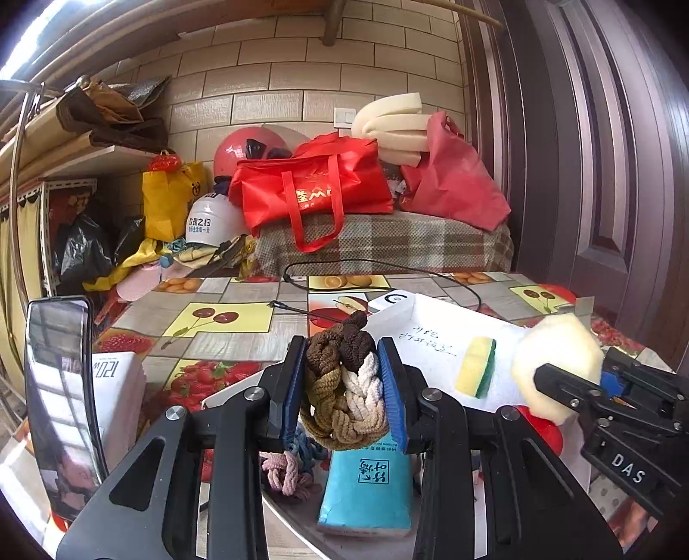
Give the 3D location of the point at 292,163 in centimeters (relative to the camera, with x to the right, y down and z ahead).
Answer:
(-12.1, -29.7, 60.7)

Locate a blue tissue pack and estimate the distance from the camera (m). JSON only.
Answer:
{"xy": [366, 491], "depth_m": 0.112}

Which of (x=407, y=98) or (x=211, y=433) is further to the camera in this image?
(x=407, y=98)

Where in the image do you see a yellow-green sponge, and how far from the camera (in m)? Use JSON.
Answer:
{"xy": [476, 366], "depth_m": 0.212}

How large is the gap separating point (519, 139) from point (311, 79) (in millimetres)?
776

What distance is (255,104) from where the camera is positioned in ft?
2.626

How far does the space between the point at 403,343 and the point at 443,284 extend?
0.879ft

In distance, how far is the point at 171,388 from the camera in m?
0.216

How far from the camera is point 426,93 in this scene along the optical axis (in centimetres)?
85.2

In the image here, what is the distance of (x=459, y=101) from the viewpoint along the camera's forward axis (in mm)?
869

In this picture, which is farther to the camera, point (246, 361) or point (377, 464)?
point (246, 361)

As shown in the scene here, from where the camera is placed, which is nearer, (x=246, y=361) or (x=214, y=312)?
(x=246, y=361)

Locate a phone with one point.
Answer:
[60,405]

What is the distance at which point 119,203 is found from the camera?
2.593 feet

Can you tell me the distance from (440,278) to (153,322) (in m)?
0.565

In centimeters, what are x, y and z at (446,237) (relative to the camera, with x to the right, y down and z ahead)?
(28.0, -12.0, 66.0)

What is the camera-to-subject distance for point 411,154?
72.0cm

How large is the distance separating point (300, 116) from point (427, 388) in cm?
101.8

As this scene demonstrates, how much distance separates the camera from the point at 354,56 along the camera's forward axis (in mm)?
776

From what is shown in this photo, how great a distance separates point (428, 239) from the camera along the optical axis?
0.668 m
